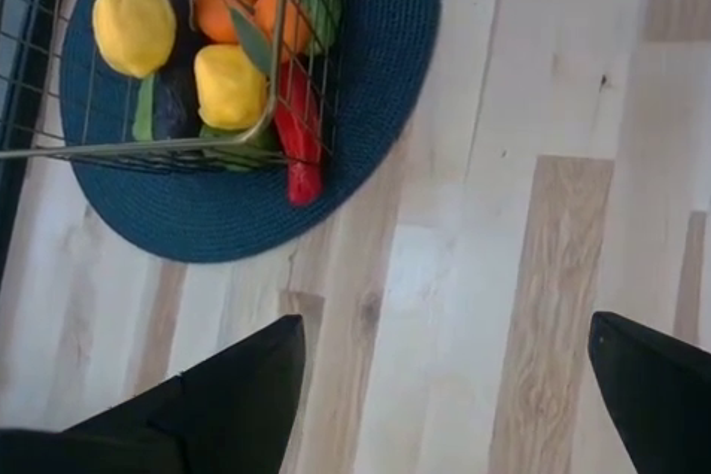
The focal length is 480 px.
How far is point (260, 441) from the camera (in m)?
0.08
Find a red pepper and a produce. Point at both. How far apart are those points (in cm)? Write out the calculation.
Red pepper: pixel (306, 148), depth ~ 33.2 cm
Produce: pixel (134, 18), depth ~ 31.4 cm
Difference in the image plane ~ 13.7 cm
Depth difference = 33.2 - 31.4 = 1.8 cm
Straight-line distance = sqrt(difference in the image plane**2 + depth difference**2) = sqrt(13.7**2 + 1.8**2) = 13.8 cm
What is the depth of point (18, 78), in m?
0.47
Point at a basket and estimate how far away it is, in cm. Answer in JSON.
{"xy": [32, 11], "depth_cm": 47.8}
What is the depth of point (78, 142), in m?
0.46
